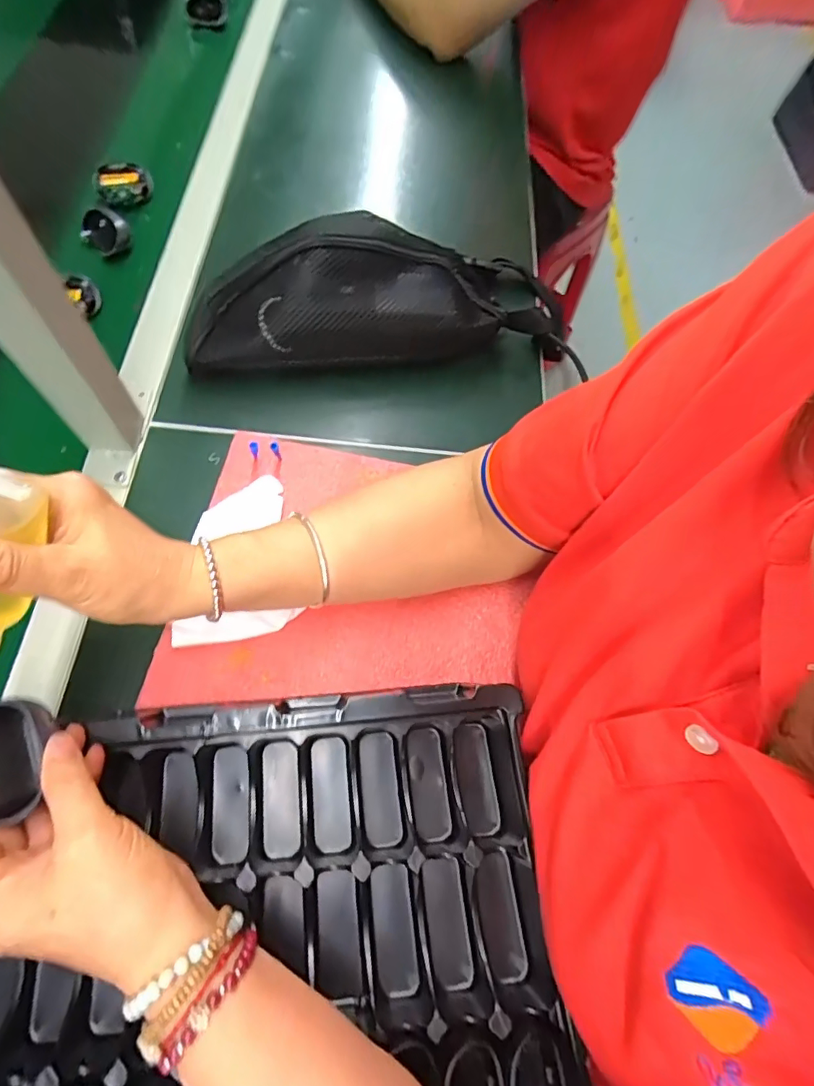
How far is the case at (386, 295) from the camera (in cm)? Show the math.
Opposite edges: (190, 320), (564, 322)
Actual size ~ 33.2 cm
Size in the image = sqrt((564 - 190)**2 + (322 - 320)**2) = 374 px
Focal length ~ 490 px
Distance = focal length * actual size / size in the image = 490 * 33.2 / 374 = 43.5 cm
